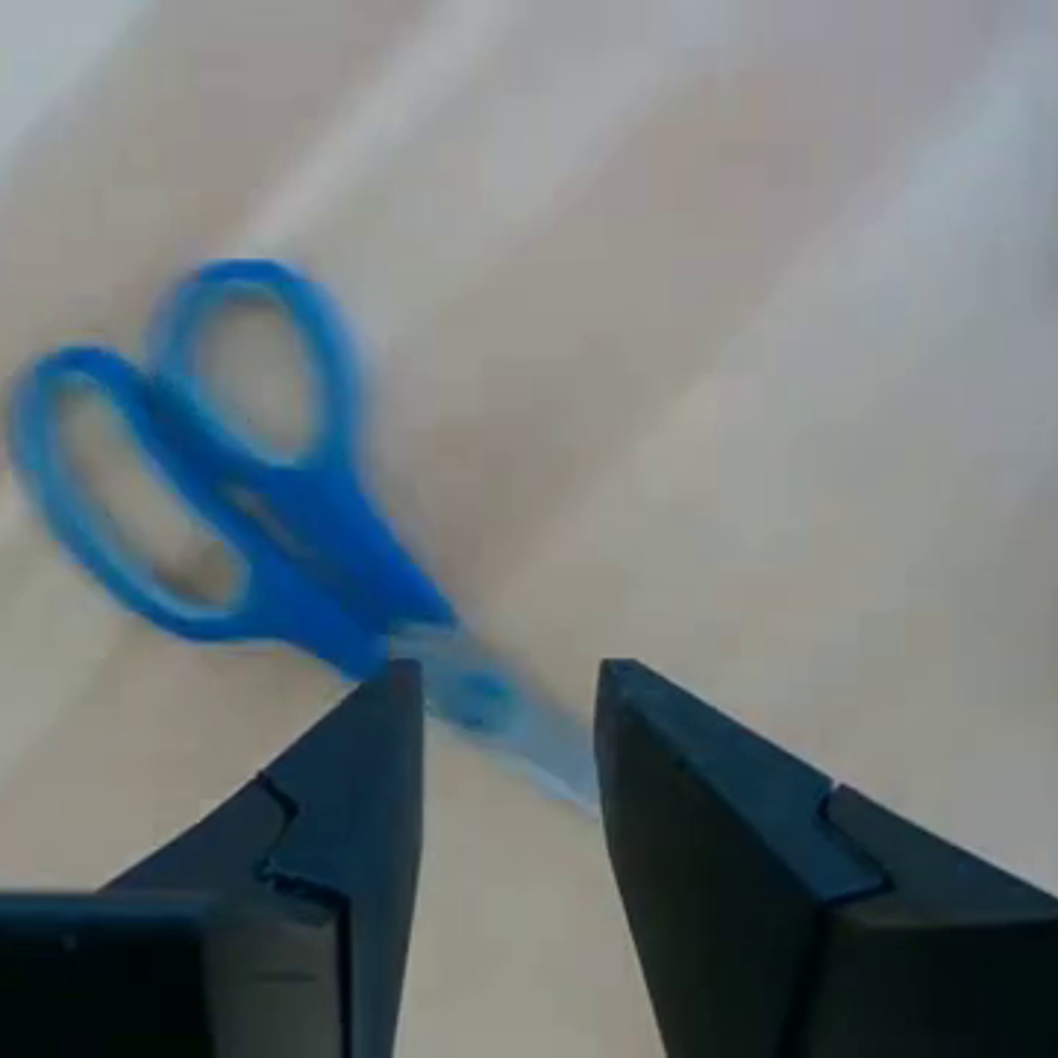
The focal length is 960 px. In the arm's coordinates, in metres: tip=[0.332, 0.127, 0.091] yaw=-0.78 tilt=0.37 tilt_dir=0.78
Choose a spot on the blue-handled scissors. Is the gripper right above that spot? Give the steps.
Blue-handled scissors: pixel (242, 515)
Going straight down, the gripper lands at: (444, 639)
Error right in the image: about -0.042 m
Error up in the image: about 0.026 m
Image right, in the arm's axes = (cos(yaw), sin(yaw)) = (cos(-0.78), sin(-0.78)) = (0.711, -0.703)
Image up, in the arm's axes = (-sin(yaw), cos(yaw)) = (0.703, 0.711)
Move = error right * image right + error up * image up = -0.042 * (0.711, -0.703) + 0.026 * (0.703, 0.711) = (-0.012, 0.048) m
New position = tip + move = (0.332, 0.127) + (-0.012, 0.048) = (0.320, 0.175) m
Distance to move = sqrt((-0.012)^2 + 0.048^2) = 0.049 m
Lined up (within 0.02 m)? 0.049 >= 0.02, so no
